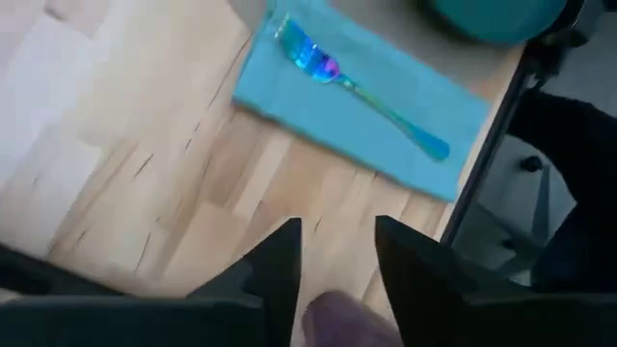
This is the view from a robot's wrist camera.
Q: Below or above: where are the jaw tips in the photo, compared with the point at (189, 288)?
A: above
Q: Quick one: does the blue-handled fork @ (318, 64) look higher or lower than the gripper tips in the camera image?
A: higher
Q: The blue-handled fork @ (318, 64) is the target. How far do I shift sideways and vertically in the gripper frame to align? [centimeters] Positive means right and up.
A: (-0.4, 5.5)
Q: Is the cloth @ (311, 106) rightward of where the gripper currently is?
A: no
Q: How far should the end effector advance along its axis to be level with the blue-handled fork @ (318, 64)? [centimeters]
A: 20.3
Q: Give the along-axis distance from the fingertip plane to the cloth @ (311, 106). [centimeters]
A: 18.5
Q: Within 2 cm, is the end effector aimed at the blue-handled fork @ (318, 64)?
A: no
